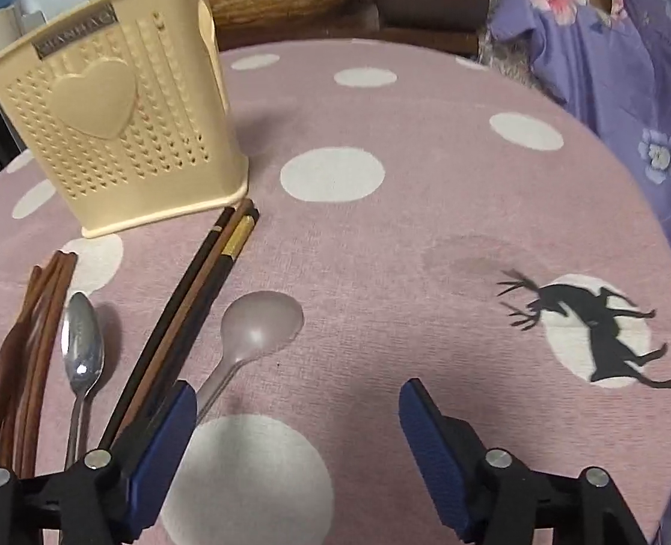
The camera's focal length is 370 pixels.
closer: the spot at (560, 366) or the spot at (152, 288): The spot at (560, 366).
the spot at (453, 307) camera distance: 17 cm.
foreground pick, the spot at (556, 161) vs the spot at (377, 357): The spot at (377, 357).
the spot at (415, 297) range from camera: 17 cm.
